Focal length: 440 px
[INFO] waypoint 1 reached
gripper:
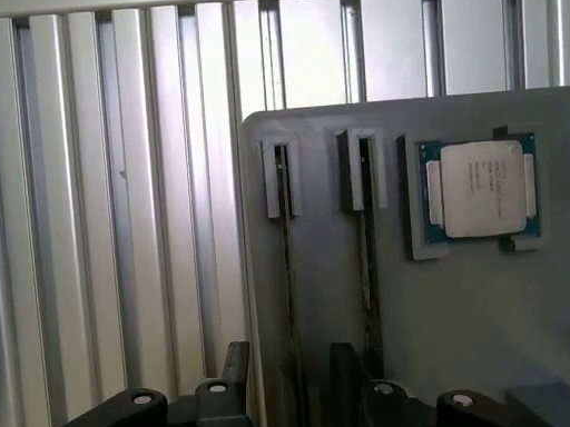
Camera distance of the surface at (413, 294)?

The camera is 21.4 cm from the surface at (413, 294).

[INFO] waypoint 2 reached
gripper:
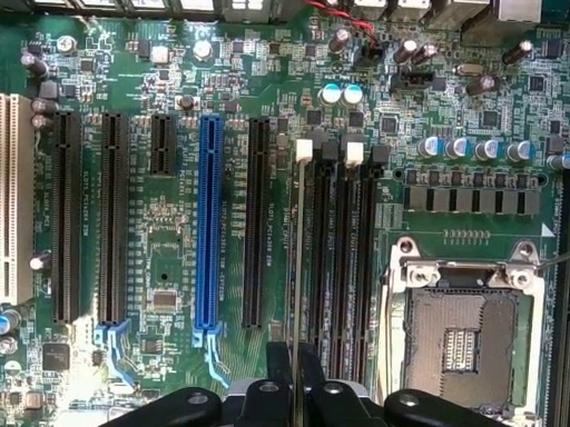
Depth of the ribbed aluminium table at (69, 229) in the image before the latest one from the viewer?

I'd estimate 21.3 cm.

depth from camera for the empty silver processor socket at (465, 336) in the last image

Somewhere near 20.3 cm.

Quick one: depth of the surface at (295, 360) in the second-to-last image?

I'd estimate 20.7 cm.

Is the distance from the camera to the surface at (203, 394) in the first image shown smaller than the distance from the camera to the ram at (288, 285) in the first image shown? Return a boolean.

True

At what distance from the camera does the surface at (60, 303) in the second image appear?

Looks like 17.9 cm.

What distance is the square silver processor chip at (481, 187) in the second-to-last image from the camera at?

Estimated at 20.2 cm.

